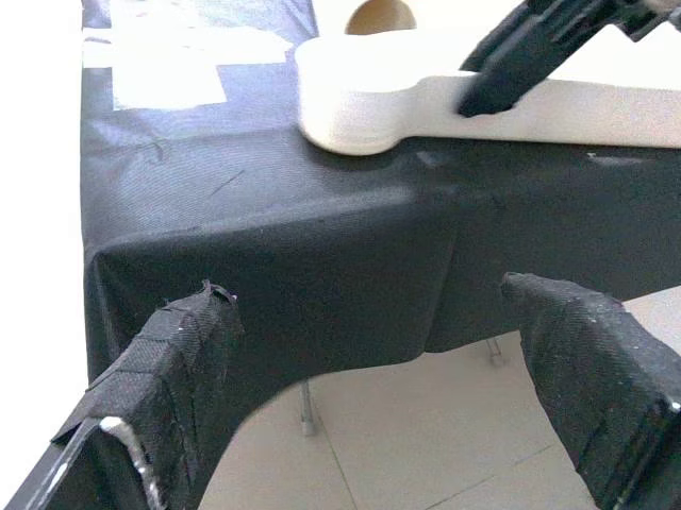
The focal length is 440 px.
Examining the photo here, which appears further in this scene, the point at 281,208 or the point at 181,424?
the point at 281,208

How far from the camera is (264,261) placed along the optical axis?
0.220 meters

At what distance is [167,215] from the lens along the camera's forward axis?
0.208 m

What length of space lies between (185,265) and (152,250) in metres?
0.016

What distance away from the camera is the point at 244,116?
0.271m

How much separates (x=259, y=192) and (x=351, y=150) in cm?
6.2

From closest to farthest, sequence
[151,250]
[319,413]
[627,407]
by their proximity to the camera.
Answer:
[627,407]
[151,250]
[319,413]

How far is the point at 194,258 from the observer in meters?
0.205

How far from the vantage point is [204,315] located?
85 millimetres

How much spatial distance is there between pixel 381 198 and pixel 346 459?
0.698 meters

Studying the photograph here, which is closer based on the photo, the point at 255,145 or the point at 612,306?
the point at 612,306

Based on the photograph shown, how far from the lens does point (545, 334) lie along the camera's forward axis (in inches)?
3.45

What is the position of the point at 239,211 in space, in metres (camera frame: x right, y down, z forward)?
(-0.053, -0.022, 0.217)

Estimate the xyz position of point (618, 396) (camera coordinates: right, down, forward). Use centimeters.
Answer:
(4.2, 2.2, 6.7)

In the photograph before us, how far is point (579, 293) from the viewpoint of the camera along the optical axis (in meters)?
0.084

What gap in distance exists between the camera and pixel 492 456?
33.68 inches

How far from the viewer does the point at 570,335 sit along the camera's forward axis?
80 mm

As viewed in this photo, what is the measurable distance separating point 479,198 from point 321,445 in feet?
2.280

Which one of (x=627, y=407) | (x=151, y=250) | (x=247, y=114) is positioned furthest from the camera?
(x=247, y=114)

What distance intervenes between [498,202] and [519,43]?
8.5cm

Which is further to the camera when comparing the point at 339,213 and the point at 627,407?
the point at 339,213

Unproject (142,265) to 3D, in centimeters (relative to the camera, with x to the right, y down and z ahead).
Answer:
(-9.3, 0.4, 19.7)

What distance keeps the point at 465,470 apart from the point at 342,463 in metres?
0.239
